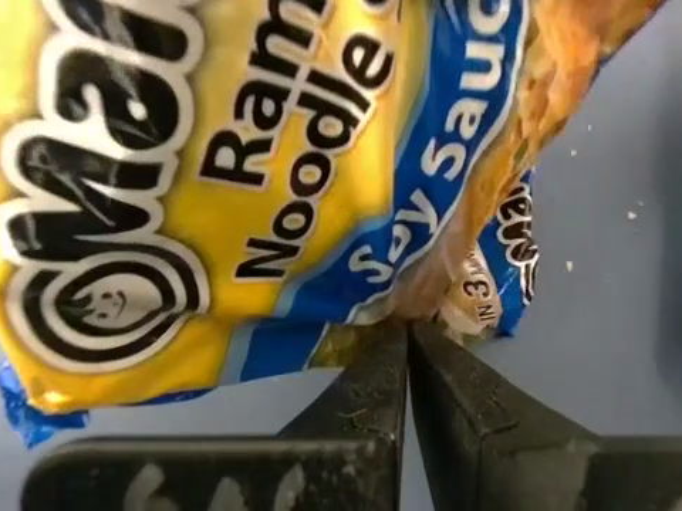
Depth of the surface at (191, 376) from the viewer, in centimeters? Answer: Approx. 6.9 centimeters.
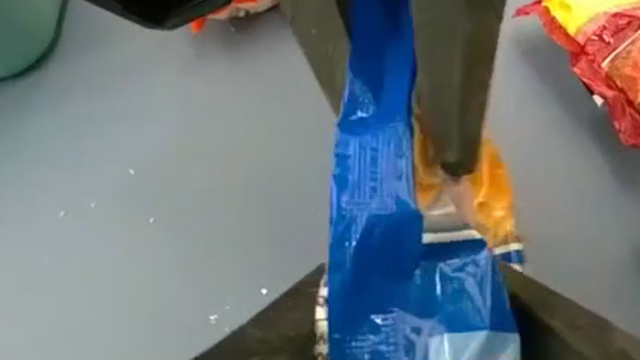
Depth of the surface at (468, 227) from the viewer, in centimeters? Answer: Approx. 7.8 centimeters.
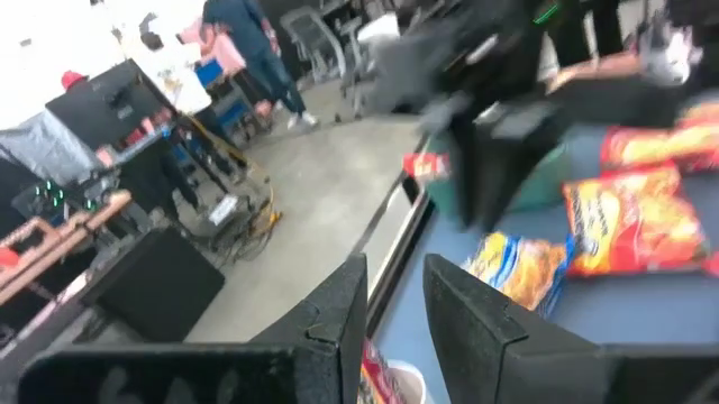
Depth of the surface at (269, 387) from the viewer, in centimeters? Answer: Approx. 3.6 centimeters.
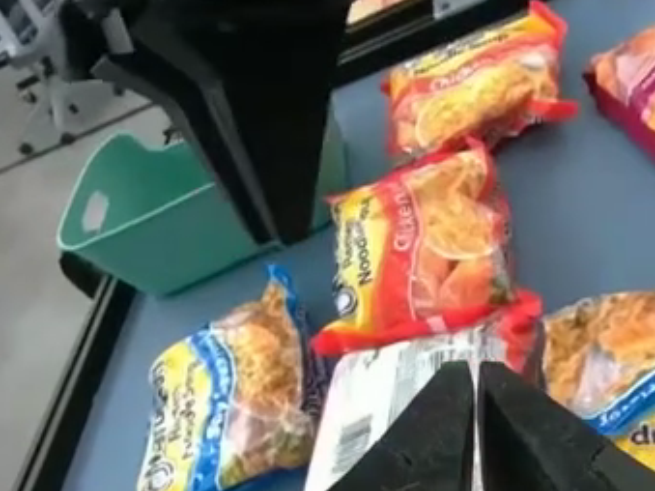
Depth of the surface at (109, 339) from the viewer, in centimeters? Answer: Approx. 49.0 centimeters.
